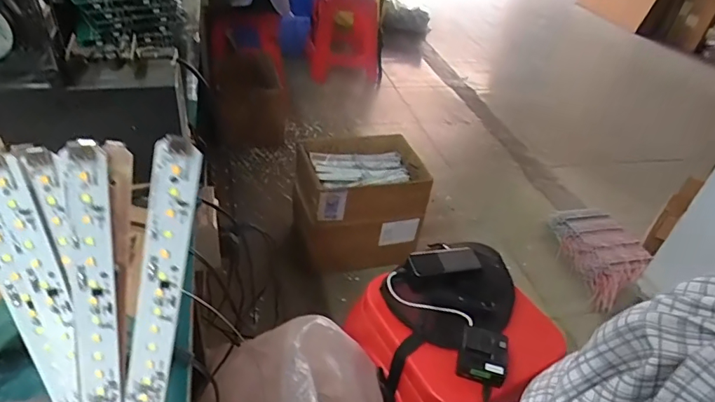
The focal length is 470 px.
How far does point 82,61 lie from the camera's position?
1.700 feet

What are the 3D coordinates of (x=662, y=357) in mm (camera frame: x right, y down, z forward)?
(137, 70, 212)

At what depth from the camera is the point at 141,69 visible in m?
0.54

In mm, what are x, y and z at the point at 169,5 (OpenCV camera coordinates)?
(-298, -310, 749)

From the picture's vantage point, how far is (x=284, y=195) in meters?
1.76

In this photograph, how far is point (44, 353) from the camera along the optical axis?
9.34 inches

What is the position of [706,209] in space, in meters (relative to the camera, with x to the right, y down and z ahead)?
(0.950, 0.022, 1.286)

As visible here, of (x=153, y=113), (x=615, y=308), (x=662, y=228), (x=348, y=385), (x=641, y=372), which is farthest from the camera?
(x=662, y=228)

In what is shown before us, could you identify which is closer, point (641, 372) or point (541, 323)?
point (641, 372)

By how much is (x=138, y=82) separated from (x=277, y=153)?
1.42m

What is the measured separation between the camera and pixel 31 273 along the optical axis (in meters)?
0.22

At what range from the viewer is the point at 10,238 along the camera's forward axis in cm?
21.9

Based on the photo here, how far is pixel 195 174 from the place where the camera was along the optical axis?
0.20m

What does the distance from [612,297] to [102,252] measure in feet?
5.43

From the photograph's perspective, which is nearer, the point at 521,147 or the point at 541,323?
the point at 541,323

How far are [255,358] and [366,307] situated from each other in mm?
210

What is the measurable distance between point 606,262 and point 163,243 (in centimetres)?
171.7

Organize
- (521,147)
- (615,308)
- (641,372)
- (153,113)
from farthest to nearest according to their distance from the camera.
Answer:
(521,147) → (615,308) → (153,113) → (641,372)

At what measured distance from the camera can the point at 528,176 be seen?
2137 millimetres

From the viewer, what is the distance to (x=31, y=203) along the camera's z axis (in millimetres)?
214

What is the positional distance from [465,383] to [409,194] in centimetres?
65.0

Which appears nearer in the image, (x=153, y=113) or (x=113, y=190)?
(x=113, y=190)

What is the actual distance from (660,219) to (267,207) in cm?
145.3
